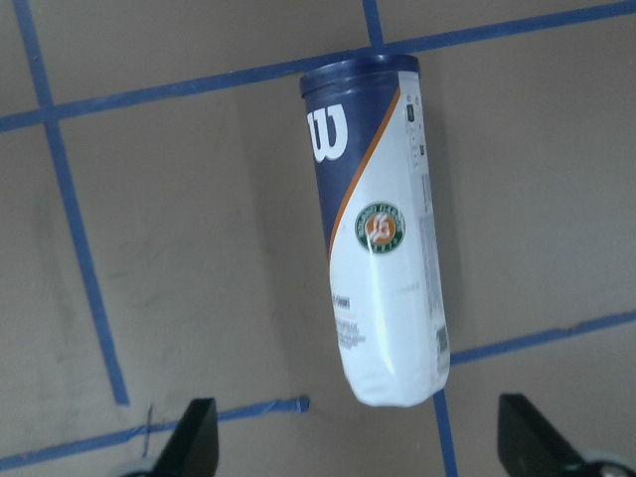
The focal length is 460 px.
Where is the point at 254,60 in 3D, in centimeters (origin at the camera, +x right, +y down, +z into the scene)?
(-4.5, -12.7, 32.4)

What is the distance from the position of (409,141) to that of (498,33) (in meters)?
0.14

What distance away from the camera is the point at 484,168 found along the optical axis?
0.35 meters

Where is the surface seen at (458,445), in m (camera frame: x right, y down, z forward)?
(0.113, 0.167, 0.374)

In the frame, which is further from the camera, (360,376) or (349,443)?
(349,443)

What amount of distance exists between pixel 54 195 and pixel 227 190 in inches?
4.72

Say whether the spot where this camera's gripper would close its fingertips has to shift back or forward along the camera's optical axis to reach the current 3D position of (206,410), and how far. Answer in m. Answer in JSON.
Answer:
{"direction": "back", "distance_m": 0.025}

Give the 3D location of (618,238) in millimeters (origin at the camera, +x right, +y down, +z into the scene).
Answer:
(237, -1, 364)

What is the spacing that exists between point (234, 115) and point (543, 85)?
23.0 cm

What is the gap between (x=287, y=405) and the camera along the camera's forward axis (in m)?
0.36

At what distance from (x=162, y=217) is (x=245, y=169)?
0.07 metres

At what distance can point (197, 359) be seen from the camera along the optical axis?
34.6cm

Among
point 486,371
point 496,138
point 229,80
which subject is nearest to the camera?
point 229,80

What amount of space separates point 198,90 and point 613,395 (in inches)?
16.03

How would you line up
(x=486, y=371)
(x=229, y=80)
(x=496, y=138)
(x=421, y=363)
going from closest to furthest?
1. (x=421, y=363)
2. (x=229, y=80)
3. (x=496, y=138)
4. (x=486, y=371)

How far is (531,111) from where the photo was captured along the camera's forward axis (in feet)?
1.13

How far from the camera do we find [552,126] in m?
0.35

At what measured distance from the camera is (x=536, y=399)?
1.230ft

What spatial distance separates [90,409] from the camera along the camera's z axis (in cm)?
34.3

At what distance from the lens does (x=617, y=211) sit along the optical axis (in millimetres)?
361

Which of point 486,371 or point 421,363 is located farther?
point 486,371

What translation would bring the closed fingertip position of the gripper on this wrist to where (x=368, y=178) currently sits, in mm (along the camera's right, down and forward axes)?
(16, -94, 109)

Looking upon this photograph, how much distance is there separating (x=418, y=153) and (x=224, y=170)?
139 millimetres

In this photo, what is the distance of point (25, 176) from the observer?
1.048 feet

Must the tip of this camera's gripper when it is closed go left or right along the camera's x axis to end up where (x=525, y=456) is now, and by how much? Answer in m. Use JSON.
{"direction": "right", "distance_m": 0.044}

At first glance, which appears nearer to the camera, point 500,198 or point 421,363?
point 421,363

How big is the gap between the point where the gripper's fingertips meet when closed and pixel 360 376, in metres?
0.14
